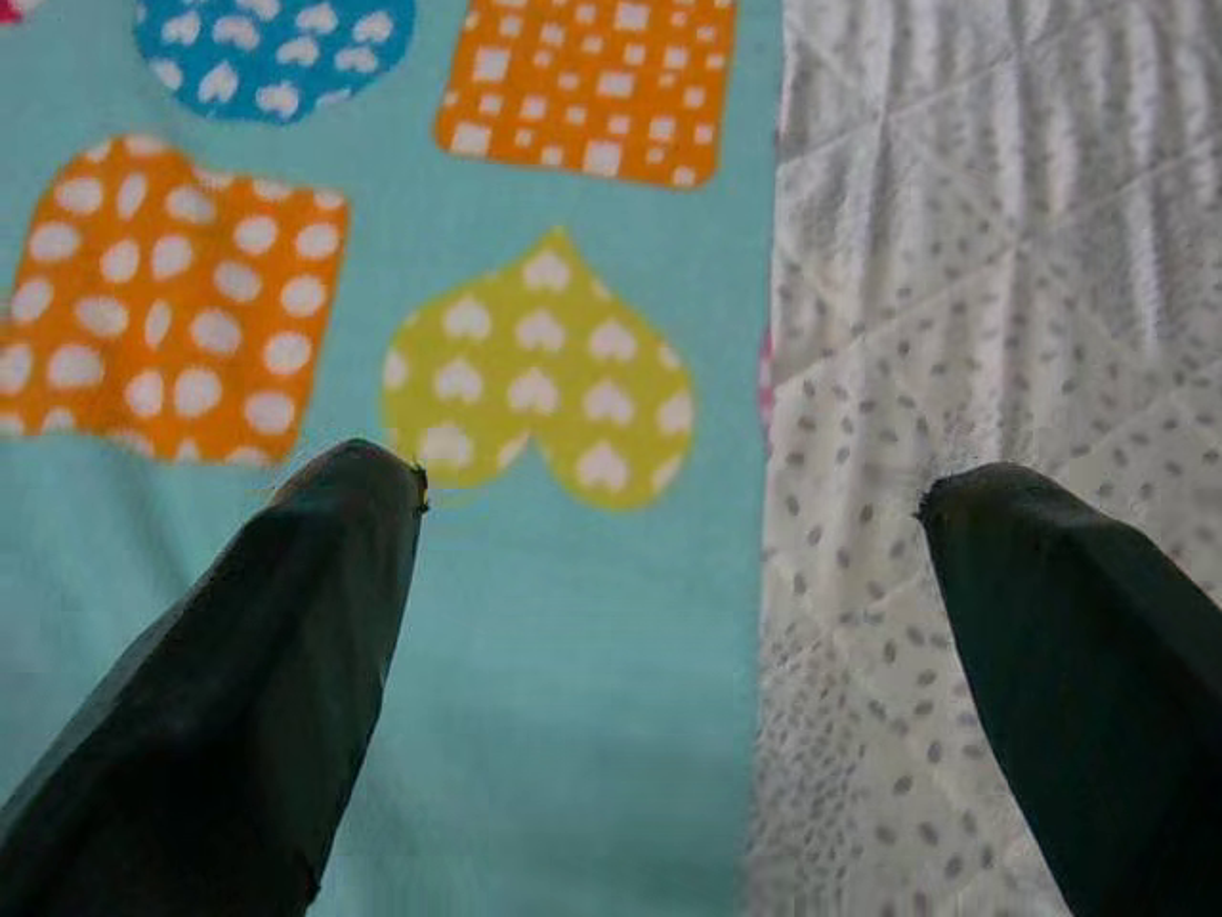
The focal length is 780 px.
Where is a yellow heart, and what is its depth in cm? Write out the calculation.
Location: (527, 352)
Opposite edges: (441, 298), (637, 507)
Apparent span = √((637 − 441)² + (507 − 298)²) = 287 px
Actual span ≈ 12.2 cm
Depth = focal length × actual span / apparent span = 780 × 12.2 / 287 = 33.2 cm
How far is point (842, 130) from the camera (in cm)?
39.1
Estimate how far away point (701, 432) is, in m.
0.324
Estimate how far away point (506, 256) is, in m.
0.342
